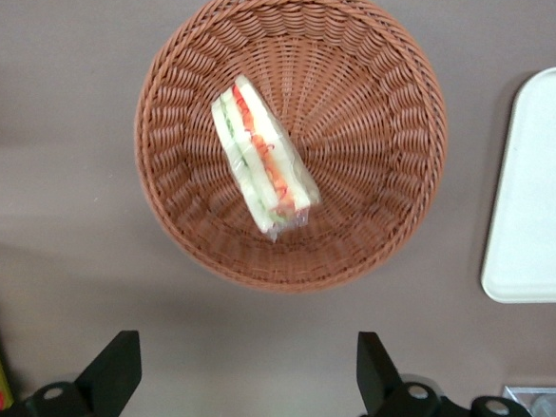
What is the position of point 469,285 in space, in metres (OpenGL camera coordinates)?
(0.237, -0.095, -0.451)

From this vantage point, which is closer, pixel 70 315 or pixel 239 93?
pixel 239 93

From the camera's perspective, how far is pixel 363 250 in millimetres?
393

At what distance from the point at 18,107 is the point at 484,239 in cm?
54.1

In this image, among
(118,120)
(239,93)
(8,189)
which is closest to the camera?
(239,93)

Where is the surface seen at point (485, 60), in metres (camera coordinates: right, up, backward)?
(0.205, 0.146, -0.365)

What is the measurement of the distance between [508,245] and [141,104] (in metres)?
0.429

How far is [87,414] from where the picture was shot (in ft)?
0.291

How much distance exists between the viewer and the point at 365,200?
40.3cm

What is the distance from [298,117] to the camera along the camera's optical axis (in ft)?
1.220

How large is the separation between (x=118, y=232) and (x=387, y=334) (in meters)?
0.365

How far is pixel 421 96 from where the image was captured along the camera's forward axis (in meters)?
0.329

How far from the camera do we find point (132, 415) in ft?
1.780

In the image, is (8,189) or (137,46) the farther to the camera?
(8,189)

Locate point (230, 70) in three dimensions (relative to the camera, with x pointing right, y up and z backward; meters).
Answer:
(-0.047, 0.135, -0.365)

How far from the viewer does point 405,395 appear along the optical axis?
0.330 ft

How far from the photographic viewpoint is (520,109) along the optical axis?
1.238 ft

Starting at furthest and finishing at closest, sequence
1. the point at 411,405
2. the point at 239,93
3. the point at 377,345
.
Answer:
1. the point at 239,93
2. the point at 377,345
3. the point at 411,405

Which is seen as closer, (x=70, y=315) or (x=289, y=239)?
(x=289, y=239)

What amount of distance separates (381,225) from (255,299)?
7.37 inches

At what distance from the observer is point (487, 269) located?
0.438 meters

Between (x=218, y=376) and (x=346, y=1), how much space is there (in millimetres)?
478

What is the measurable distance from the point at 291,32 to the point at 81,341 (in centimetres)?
47.2
